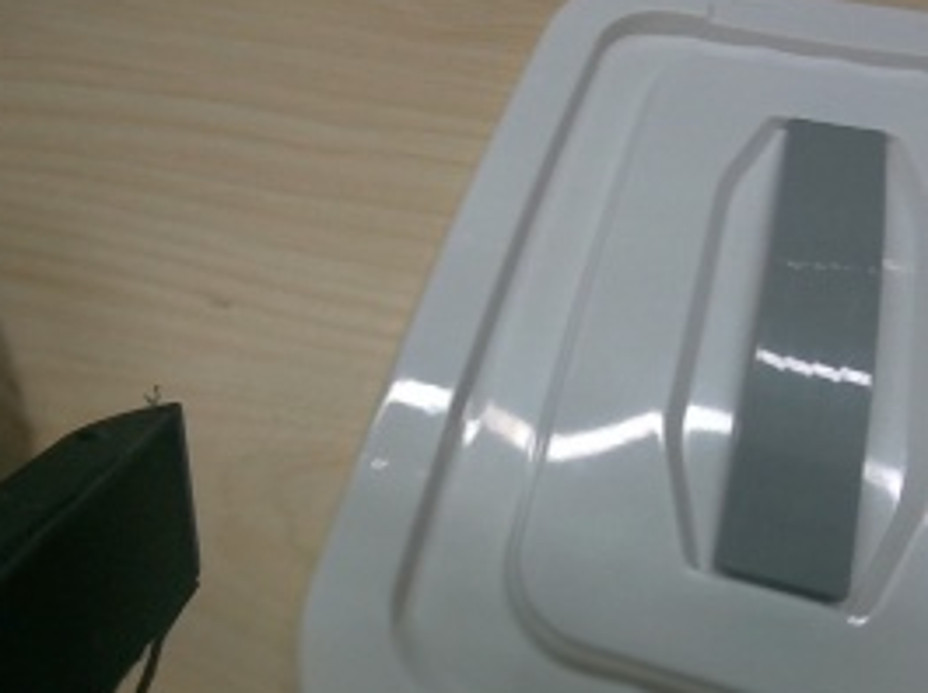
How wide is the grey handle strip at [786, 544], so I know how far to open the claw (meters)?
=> 0.025 m wide.
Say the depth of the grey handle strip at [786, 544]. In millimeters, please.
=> About 145 mm from the camera.
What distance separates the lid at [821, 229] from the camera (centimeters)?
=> 18.3 cm, roughly.
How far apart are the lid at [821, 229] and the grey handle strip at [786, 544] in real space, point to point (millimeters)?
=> About 81 mm, straight-line.
